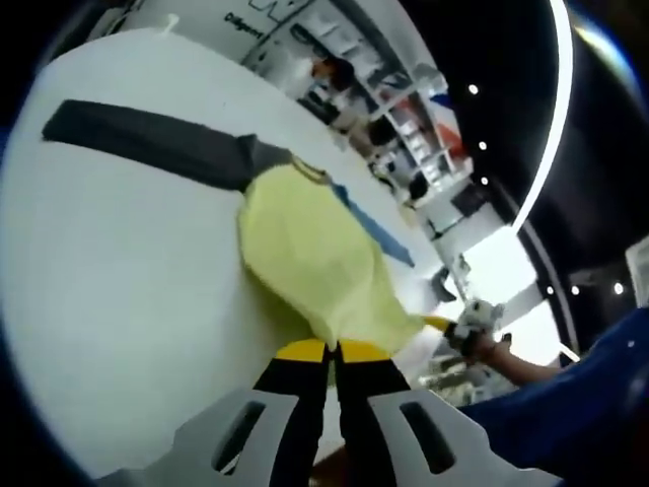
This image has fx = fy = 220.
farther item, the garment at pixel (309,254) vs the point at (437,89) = point at (437,89)
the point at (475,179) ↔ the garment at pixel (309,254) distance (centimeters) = 635
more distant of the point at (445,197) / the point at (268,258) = point at (445,197)
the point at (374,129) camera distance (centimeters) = 169
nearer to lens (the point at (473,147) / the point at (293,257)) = point at (293,257)
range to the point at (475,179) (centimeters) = 482
